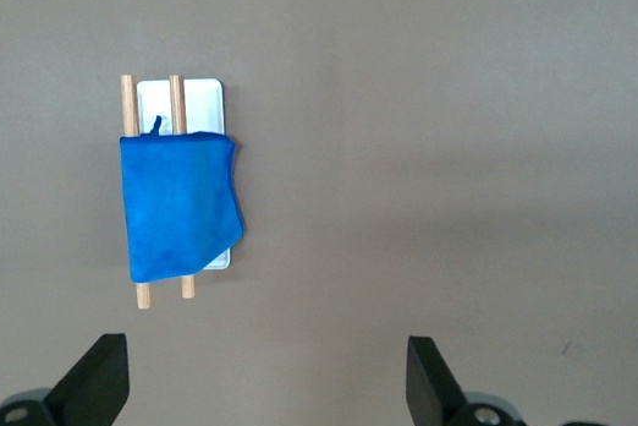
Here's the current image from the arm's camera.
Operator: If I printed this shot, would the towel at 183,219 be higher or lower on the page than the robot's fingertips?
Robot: Higher.
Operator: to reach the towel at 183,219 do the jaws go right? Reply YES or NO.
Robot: NO.
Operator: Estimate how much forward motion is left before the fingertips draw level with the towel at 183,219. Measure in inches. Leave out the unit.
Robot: 13.2
